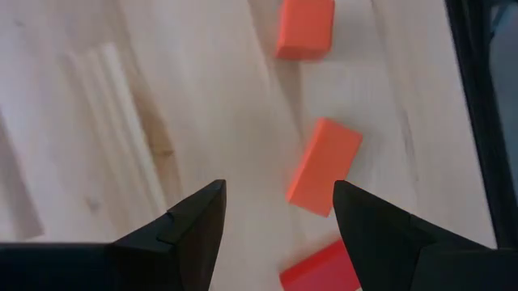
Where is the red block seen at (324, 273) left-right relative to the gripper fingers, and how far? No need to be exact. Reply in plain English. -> I'd say 0.03 metres to the right.
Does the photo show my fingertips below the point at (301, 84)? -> Yes.
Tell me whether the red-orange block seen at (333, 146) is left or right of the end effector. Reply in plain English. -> That's right.
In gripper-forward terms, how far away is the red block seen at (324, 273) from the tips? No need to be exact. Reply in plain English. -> 0.04 metres ahead.
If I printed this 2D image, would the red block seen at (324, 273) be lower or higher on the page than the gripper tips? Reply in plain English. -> In the 2D image, the red block seen at (324, 273) appears lower than the gripper tips.
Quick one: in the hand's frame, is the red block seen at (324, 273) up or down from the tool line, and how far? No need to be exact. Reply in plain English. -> It's 0.09 metres down in the gripper's frame.
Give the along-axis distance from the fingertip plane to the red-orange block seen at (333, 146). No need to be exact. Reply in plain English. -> It's 0.06 metres.
